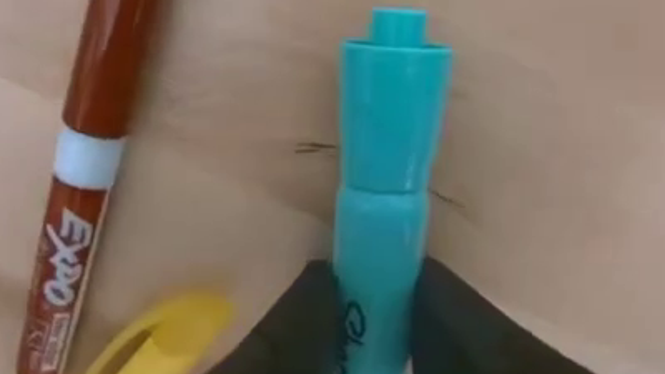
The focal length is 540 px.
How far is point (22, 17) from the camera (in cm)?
9.5
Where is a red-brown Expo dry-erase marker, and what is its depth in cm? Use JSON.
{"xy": [95, 140], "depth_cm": 9.4}
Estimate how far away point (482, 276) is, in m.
0.110
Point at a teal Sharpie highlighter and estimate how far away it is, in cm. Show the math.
Location: (381, 190)
Opposite edges: (333, 246), (424, 252)
Size in the image = sqrt((424 - 333)^2 + (252 - 246)^2) = 91 px
Physical size ≈ 1.6 cm
Distance = focal length * physical size / size in the image = 540 * 1.6 / 91 = 9.5 cm
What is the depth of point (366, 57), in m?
0.082
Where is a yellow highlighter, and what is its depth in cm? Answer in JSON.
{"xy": [162, 338], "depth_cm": 10.8}
